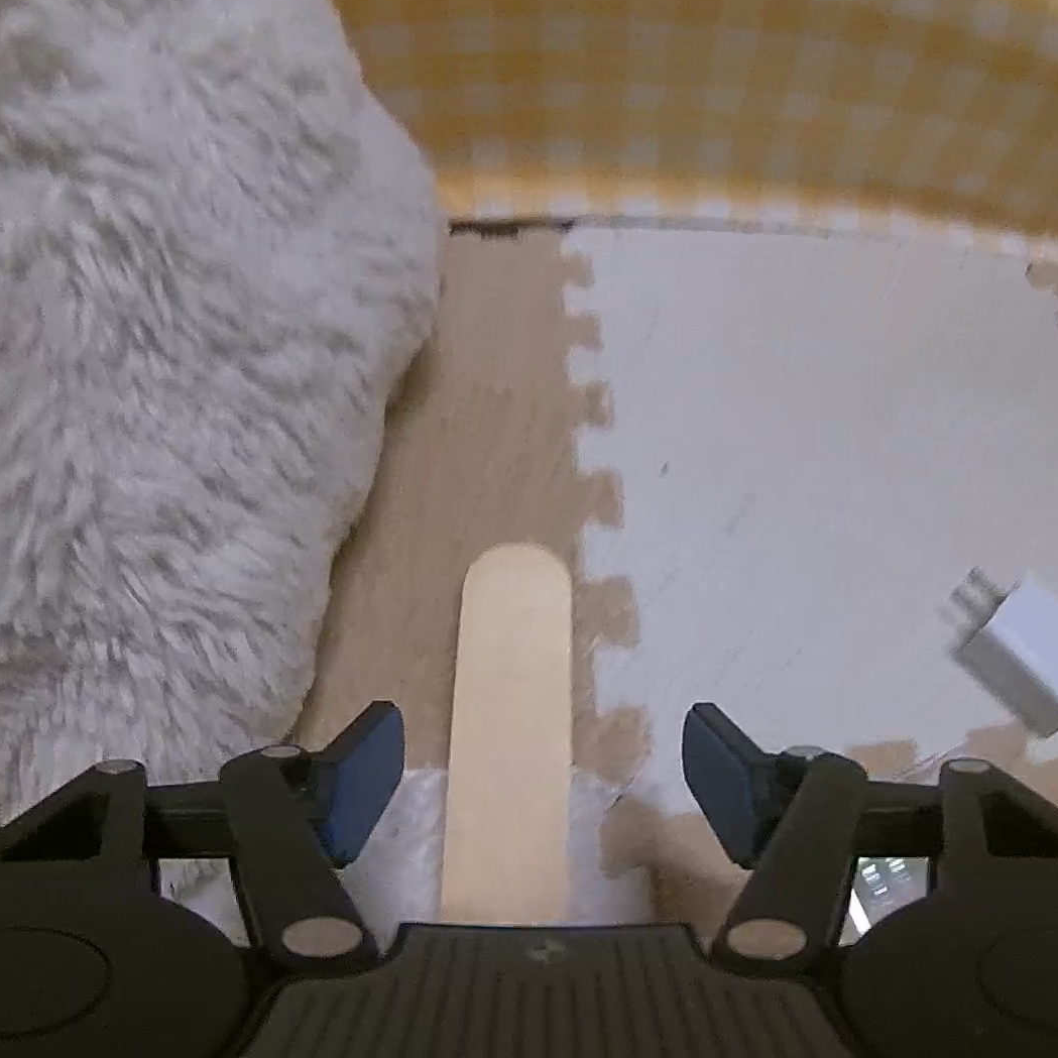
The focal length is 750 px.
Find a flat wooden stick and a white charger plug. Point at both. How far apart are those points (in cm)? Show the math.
Flat wooden stick: at (511, 696), depth ≈ 21.4 cm
White charger plug: at (1036, 656), depth ≈ 20.7 cm
Offset in the image plane ≈ 17.1 cm
Depth offset = 21.4 − 20.7 = 0.7 cm
Distance = √(offset in the image plane² + depth offset²) = √(17.1² + 0.7²) = 17.1 cm
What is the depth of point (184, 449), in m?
0.159
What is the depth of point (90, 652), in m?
0.146
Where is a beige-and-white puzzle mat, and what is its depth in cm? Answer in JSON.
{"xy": [799, 414], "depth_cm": 29.8}
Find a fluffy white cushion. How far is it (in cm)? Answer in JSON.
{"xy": [22, 313], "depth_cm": 11.7}
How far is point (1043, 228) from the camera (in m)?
0.366
